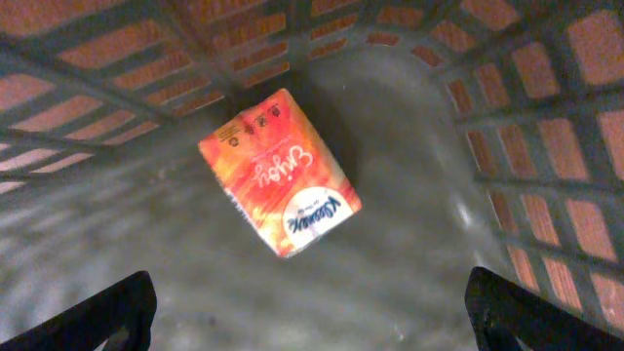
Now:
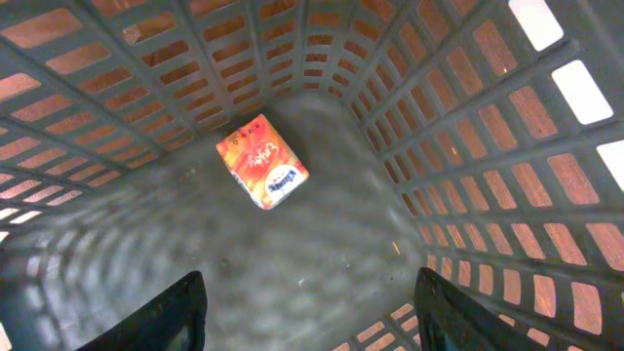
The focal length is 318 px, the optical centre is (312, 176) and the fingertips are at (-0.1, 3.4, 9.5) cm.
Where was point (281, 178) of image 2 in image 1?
[314, 208]
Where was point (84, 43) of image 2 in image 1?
out of view
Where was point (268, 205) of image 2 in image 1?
[287, 250]
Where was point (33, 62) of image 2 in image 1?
out of view
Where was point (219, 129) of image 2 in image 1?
[207, 108]
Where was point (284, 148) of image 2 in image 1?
[321, 158]
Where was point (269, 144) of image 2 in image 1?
[295, 149]
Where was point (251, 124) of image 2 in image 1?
[263, 107]
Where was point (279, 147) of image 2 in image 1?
[313, 155]
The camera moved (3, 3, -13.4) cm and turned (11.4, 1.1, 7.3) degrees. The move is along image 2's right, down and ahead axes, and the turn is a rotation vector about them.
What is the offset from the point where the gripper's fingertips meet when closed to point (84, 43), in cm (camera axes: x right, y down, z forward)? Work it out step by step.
In image 1: out of view, so can't triangulate
Depth by eye ≈ 13.0 cm
Right of the camera ≈ -9.5 cm
Down from the camera ≈ -5.5 cm
Offset = (right, down, depth) - fingertips = (-9.5, -5.5, 13.0) - (-0.1, 3.4, 9.5) = (-9.4, -8.9, 3.5) cm
If I closed now, would that point be between the fingertips? no
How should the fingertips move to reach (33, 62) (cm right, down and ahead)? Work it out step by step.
In image 1: out of view, so can't triangulate
Depth by eye ≈ 12.6 cm
Right of the camera ≈ -11.2 cm
Down from the camera ≈ -4.6 cm
Offset = (right, down, depth) - fingertips = (-11.2, -4.6, 12.6) - (-0.1, 3.4, 9.5) = (-11.1, -8.0, 3.1) cm
If I closed now, would that point be between the fingertips? no
